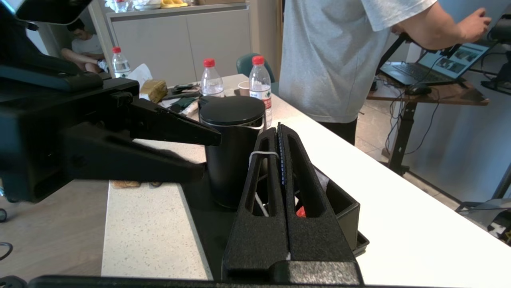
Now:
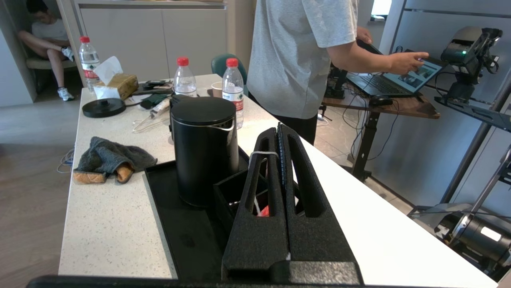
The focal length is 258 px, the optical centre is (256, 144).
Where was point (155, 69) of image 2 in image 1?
[183, 74]
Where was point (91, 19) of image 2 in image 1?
[122, 31]
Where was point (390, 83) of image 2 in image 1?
[427, 70]
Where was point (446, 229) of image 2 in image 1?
[502, 228]
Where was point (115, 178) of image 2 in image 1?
[149, 181]
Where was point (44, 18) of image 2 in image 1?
[81, 35]
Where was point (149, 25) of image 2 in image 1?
[175, 32]
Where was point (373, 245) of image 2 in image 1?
[422, 247]
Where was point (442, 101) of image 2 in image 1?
[492, 86]
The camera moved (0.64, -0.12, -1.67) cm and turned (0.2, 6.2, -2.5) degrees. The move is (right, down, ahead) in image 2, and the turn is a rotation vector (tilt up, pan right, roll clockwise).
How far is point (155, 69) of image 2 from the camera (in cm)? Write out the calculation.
In image 1: (183, 74)
Lens distortion: small
Corrected for the turn = (183, 74) rotated by (-0.2, -6.2, 2.5) degrees = (155, 69)
Disparity in x = 155 - 155 = 0 px, too small to triangulate
Depth ≈ 204.1 cm
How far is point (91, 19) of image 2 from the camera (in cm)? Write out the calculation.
In image 1: (122, 31)
Lens distortion: small
Corrected for the turn = (122, 31) rotated by (-0.2, -6.2, 2.5) degrees = (90, 18)
Disparity in x = 90 - 91 = -1 px, too small to triangulate
Depth ≈ 170.6 cm
